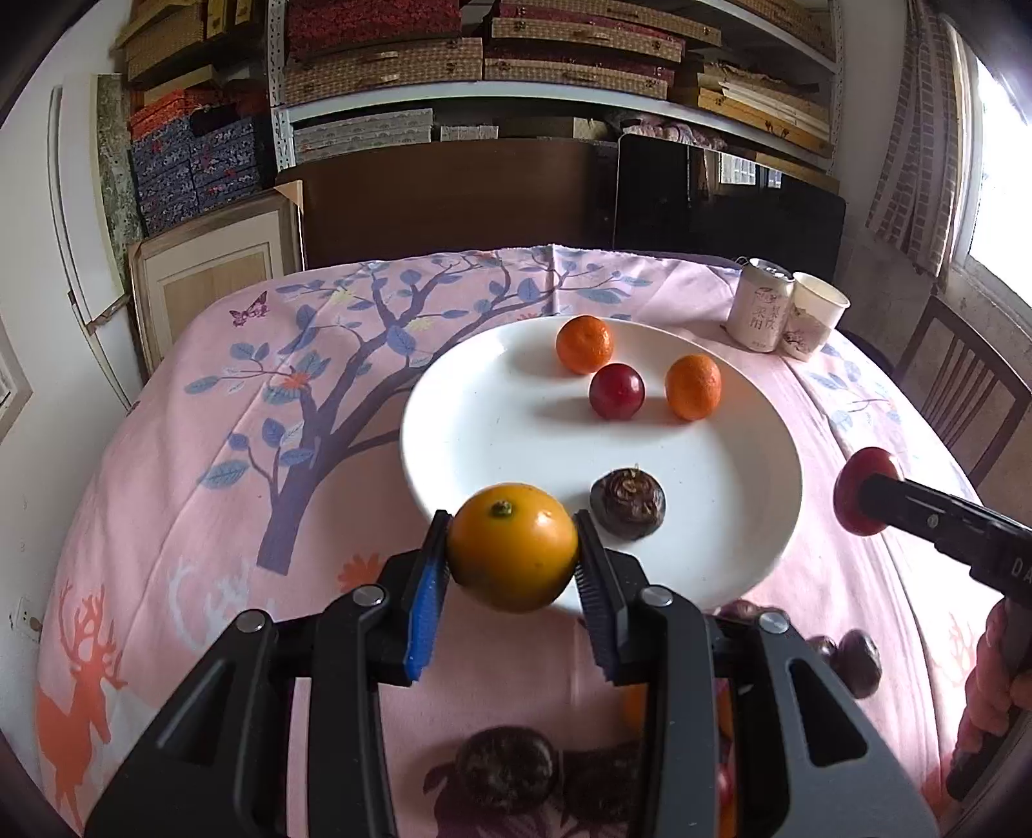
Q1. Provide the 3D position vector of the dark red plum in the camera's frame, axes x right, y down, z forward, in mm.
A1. 69, -22, 252

